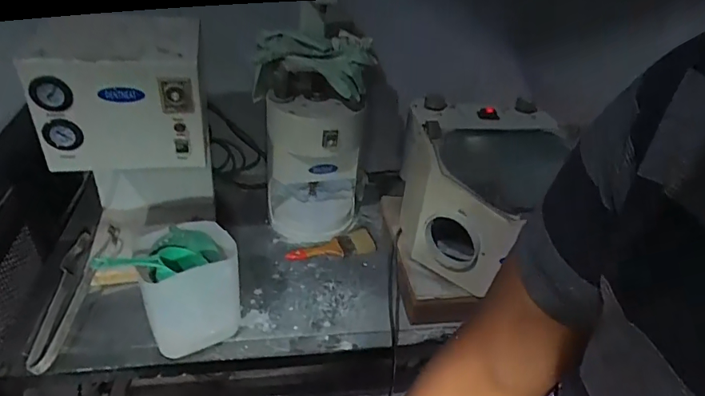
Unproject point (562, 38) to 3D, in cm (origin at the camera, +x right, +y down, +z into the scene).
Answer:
(36.4, -27.7, 81.0)

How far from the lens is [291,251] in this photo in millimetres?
1002

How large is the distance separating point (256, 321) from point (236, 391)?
1.750 feet

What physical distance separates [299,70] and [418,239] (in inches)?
15.42

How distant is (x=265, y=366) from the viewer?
827 mm

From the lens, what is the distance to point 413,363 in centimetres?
86.1

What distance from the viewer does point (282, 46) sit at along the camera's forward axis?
2.948 ft

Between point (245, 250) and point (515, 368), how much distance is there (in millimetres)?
680

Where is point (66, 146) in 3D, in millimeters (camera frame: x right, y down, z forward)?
(-436, -79, 713)

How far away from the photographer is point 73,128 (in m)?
0.700

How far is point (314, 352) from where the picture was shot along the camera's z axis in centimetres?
81.4

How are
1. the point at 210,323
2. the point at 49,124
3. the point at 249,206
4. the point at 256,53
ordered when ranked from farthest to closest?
the point at 249,206
the point at 256,53
the point at 210,323
the point at 49,124

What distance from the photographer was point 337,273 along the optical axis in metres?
0.977

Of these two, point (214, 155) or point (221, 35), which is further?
point (214, 155)

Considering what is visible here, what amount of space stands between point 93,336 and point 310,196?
50.8cm

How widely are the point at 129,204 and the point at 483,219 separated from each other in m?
0.736

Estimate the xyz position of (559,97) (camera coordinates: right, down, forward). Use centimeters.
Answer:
(41.5, -20.1, 93.8)

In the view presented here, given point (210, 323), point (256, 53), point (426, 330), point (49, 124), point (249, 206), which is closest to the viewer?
point (49, 124)

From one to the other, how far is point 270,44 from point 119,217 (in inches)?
18.20

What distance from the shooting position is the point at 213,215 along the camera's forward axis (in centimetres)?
104.3

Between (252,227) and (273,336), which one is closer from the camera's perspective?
(273,336)

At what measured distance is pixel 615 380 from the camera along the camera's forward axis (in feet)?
0.836

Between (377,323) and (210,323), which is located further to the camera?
(377,323)
